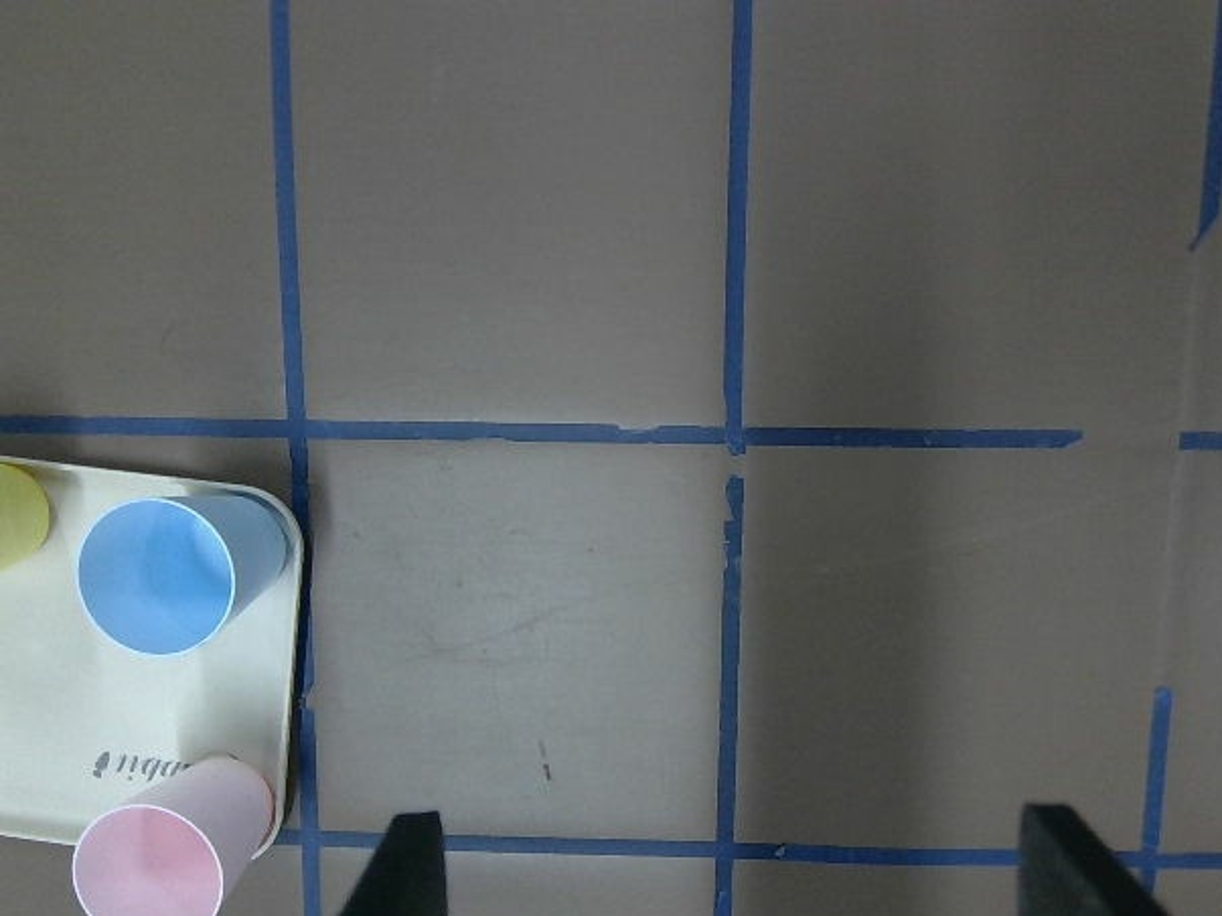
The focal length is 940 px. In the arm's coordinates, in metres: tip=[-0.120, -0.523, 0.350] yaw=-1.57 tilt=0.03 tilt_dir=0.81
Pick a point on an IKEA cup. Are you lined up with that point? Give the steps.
IKEA cup: pixel (173, 566)
Going straight down, the gripper lands at: (698, 535)
Error right in the image ≈ -0.281 m
Error up in the image ≈ -0.007 m
Image right, in the arm's axes = (cos(yaw), sin(yaw)) = (cos(-1.57), sin(-1.57)) = (0.001, -1.000)
Image up, in the arm's axes = (-sin(yaw), cos(yaw)) = (1.000, 0.001)
Move = error right · image right + error up · image up = -0.281 · (0.001, -1.000) + (-0.007) · (1.000, 0.001) = (-0.007, 0.281) m
Goal = tip + move = (-0.120, -0.523) + (-0.007, 0.281) = (-0.127, -0.242) m
Distance to move = √((-0.007)² + 0.281²) = 0.281 m
Lined up (within 0.02 m)? 0.281 ≥ 0.02, so no
